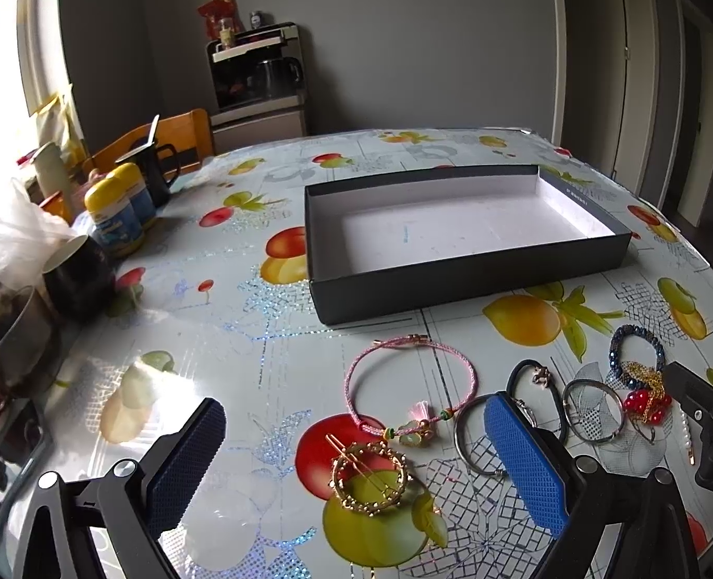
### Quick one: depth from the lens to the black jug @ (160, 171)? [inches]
About 18.7 in

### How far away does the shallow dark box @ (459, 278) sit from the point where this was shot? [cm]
About 21.6 cm

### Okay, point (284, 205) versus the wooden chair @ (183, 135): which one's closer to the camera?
Point (284, 205)

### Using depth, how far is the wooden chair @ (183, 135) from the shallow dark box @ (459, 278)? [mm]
About 772 mm

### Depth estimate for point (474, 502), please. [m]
About 0.123 m

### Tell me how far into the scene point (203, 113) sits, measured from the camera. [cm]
About 63.2 cm

